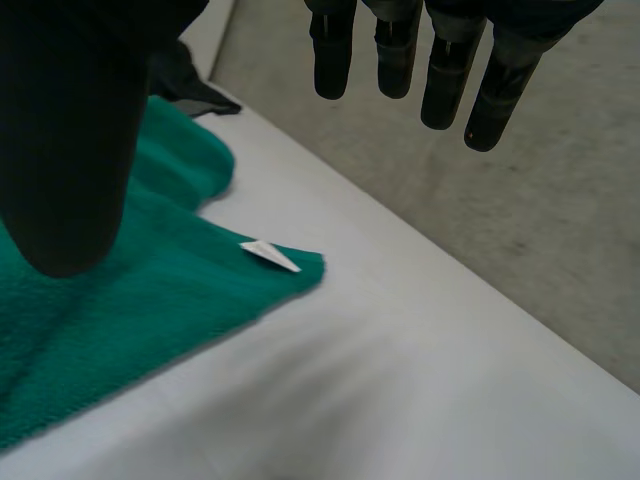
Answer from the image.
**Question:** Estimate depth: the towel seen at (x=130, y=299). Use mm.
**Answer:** 254 millimetres

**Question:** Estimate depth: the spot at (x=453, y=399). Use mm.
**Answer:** 329 millimetres

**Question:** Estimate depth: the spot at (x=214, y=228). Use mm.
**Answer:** 341 millimetres

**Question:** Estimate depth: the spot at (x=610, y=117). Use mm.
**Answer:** 518 millimetres

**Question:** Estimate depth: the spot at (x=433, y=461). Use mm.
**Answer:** 263 millimetres

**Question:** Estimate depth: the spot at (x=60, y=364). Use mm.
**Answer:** 203 millimetres

